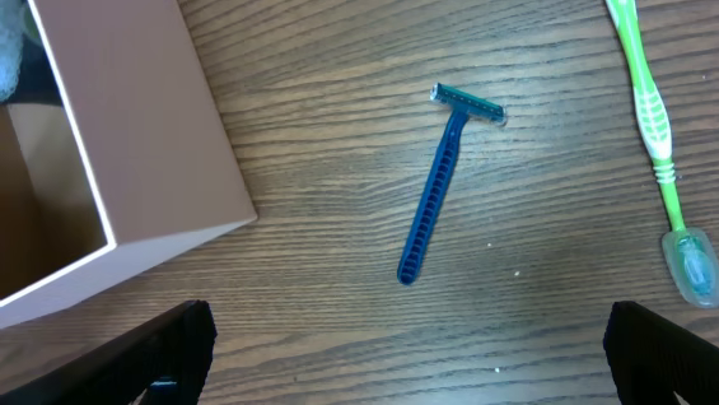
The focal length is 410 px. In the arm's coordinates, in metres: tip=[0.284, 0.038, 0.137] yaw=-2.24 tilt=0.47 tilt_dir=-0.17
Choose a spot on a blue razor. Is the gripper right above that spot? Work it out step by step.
Blue razor: at (467, 106)
Where the gripper would land: (466, 230)
Offset right in the image ≈ 0.001 m
Offset up in the image ≈ 0.071 m
Image right, in the arm's axes = (cos(yaw), sin(yaw)) = (cos(-2.24), sin(-2.24)) = (-0.620, -0.784)
Image up, in the arm's axes = (-sin(yaw), cos(yaw)) = (0.784, -0.620)
Move = offset right * image right + offset up * image up = 0.001 * (-0.620, -0.784) + 0.071 * (0.784, -0.620) = (0.055, -0.045) m
Target = tip + move = (0.284, 0.038) + (0.055, -0.045) = (0.339, -0.007) m
Length of the move = sqrt(0.055^2 + (-0.045)^2) = 0.071 m
Lined up (within 0.02 m)? 0.071 >= 0.02, so no
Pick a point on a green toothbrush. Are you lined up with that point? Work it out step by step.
Green toothbrush: at (694, 265)
Where the gripper would land: (466, 230)
Offset right in the image ≈ 0.107 m
Offset up in the image ≈ -0.008 m
Image right, in the arm's axes = (cos(yaw), sin(yaw)) = (cos(-2.24), sin(-2.24)) = (-0.620, -0.784)
Image up, in the arm's axes = (-sin(yaw), cos(yaw)) = (0.784, -0.620)
Move = offset right * image right + offset up * image up = 0.107 * (-0.620, -0.784) + (-0.008) * (0.784, -0.620) = (-0.073, -0.079) m
Target = tip + move = (0.284, 0.038) + (-0.073, -0.079) = (0.211, -0.041) m
Length of the move = sqrt((-0.073)^2 + (-0.079)^2) = 0.108 m
Lined up (within 0.02 m)? 0.108 >= 0.02, so no
